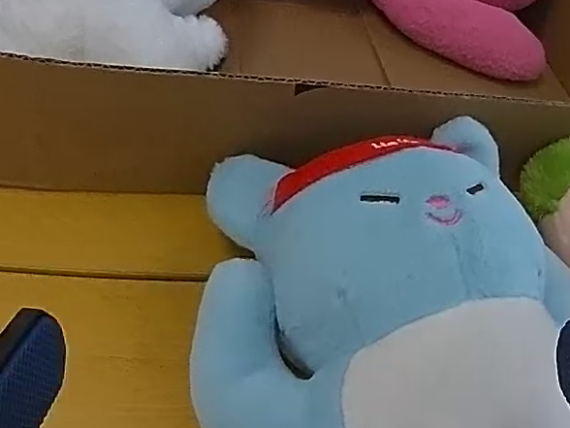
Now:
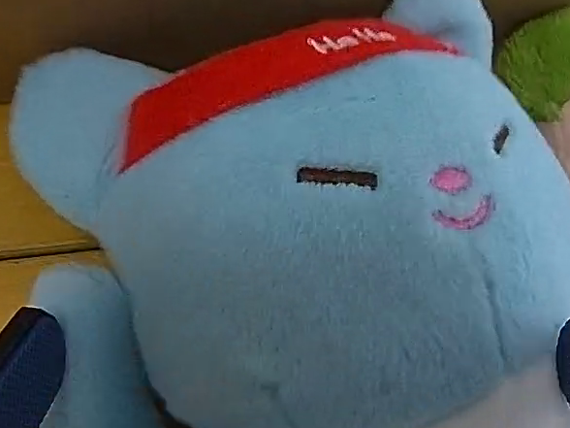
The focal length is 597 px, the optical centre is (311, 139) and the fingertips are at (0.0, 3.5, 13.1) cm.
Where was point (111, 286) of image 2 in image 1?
[265, 269]
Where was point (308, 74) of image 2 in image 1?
[369, 157]
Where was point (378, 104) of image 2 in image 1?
[403, 168]
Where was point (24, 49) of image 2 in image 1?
[215, 154]
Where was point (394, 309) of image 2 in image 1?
[404, 257]
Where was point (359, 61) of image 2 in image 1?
[396, 151]
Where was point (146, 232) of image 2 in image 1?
[279, 237]
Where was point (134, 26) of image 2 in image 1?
[281, 146]
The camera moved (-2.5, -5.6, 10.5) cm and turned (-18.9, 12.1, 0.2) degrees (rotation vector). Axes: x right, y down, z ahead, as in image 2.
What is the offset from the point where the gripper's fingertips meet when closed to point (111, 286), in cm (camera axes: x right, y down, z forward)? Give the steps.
Match in image 1: (265, 269)
Lens distortion: large, but it has little effect on this depth
With the camera's turn undone = (265, 269) rotated by (18.9, -12.1, -0.2) degrees = (135, 71)
Parallax in y = 71 - 286 = -215 px
Pixels from centre = 71 - 139 = -68 px
Depth = (focal length * move down - pixels from centre * move ahead) / parallax = (597 * (-5.6) - (-68) * 10.5) / (-215) = (-3343.2 - (-714)) / (-215) = -2629.2 / (-215) = 12.2 cm
Right of the camera ≈ -4.4 cm
Down from the camera ≈ 3.2 cm
From the fingertips = (right, down, depth) - fingertips = (-4.4, 3.2, 12.2) - (0.0, 3.5, 13.1) = (-4.4, -0.3, -0.9) cm
Would the fingertips close on that exact spot? maybe
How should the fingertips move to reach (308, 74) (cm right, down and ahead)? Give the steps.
Match in image 1: (369, 157)
Lens distortion: small
With the camera's turn undone = (369, 157) rotated by (18.9, -12.1, -0.2) degrees = (241, -46)
Parallax in y = -46 - 74 = -120 px
Pixels from centre = -46 - 139 = -185 px
Depth = (focal length * move down - pixels from centre * move ahead) / parallax = (597 * (-5.6) - (-185) * 10.5) / (-120) = (-3343.2 - (-1942.5)) / (-120) = -1400.7 / (-120) = 11.7 cm
Right of the camera = (x - centre x) * depth / focal length = (308 - 311) * 11.7 / 597 = -0.1 cm
Down from the camera = (y - centre y) * depth / focal length = (74 - 139) * 11.7 / 597 = -1.3 cm
From the fingertips = (right, down, depth) - fingertips = (-0.1, -1.3, 11.7) - (0.0, 3.5, 13.1) = (-0.1, -4.8, -1.4) cm
Would the fingertips close on that exact spot? no
